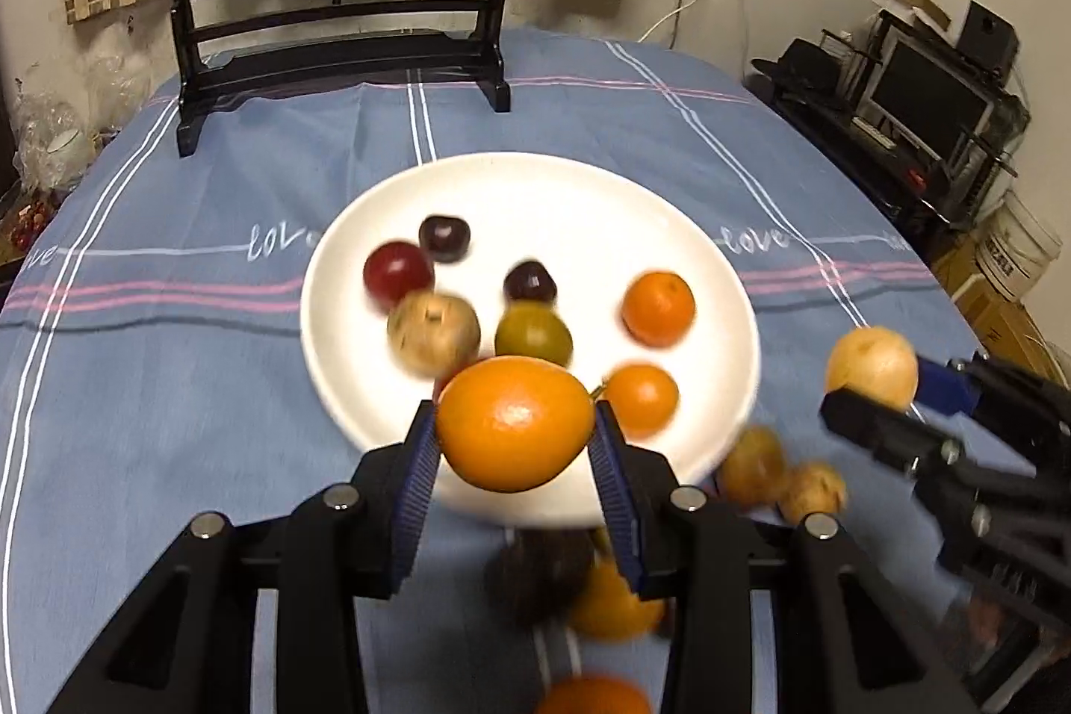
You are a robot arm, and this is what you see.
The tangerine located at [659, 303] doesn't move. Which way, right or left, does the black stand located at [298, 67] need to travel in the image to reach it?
right
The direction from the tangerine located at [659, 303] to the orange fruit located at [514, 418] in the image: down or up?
down
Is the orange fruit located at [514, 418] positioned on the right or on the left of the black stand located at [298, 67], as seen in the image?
right
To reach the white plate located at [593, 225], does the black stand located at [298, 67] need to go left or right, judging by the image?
right
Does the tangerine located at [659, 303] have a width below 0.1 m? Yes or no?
yes
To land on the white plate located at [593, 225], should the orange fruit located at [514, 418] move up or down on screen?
up
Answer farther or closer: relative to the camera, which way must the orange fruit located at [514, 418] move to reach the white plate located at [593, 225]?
farther
